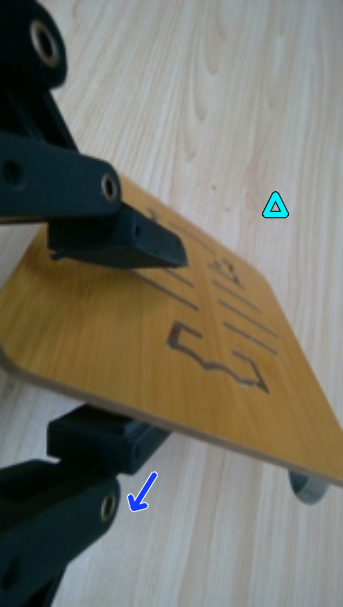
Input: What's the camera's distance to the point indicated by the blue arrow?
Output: 15 cm.
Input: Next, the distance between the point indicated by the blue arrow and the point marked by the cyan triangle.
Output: 23 cm.
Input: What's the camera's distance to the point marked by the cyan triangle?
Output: 25 cm.
